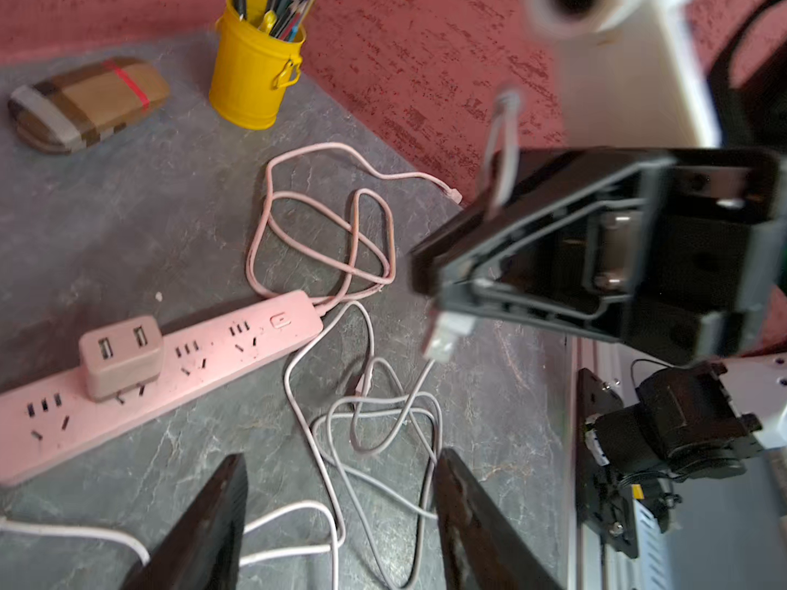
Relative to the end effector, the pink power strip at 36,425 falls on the left.
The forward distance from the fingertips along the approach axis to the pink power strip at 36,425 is 9 cm.
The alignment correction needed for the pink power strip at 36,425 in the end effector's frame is 17 cm to the left and 9 cm down.
